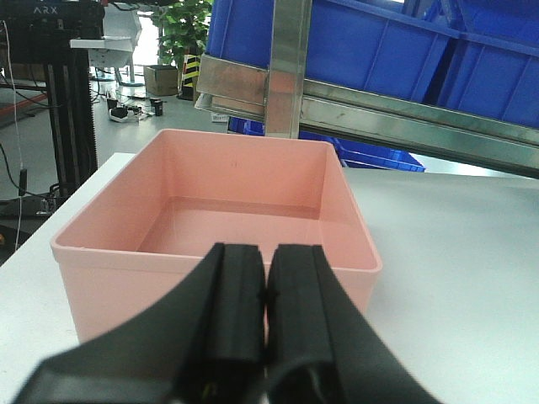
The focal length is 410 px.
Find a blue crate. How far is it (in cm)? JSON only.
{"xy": [491, 82], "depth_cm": 81.1}
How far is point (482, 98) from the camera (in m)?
0.797
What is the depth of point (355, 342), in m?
0.075
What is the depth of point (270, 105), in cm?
65.3
